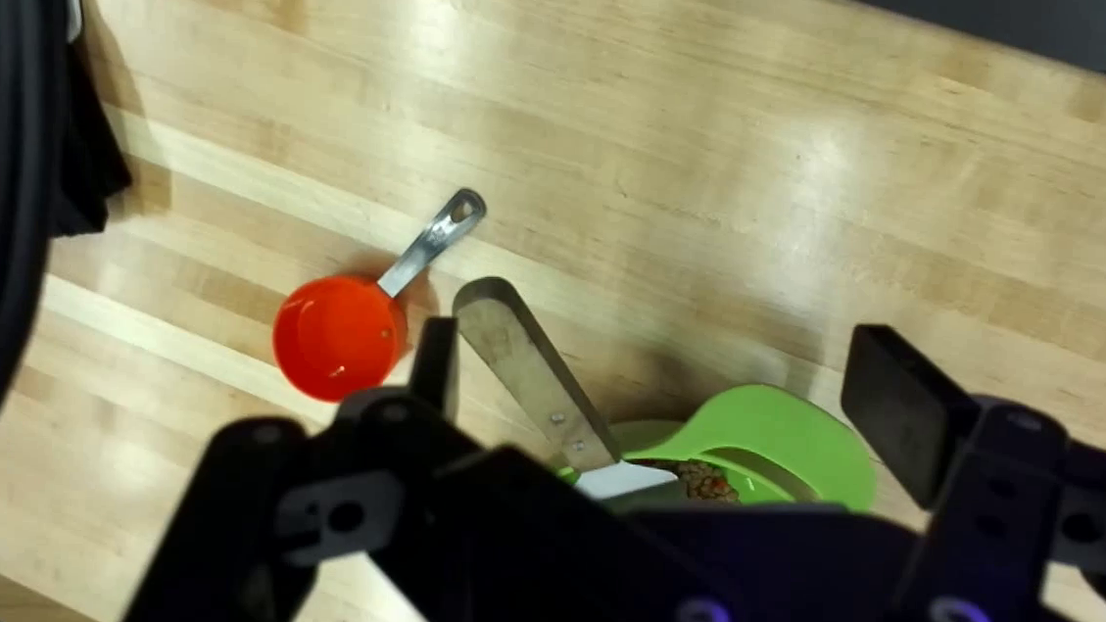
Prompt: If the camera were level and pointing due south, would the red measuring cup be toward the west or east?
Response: East.

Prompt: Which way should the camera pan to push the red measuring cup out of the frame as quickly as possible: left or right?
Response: Right.

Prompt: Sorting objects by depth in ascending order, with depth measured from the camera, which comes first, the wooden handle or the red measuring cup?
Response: The wooden handle.

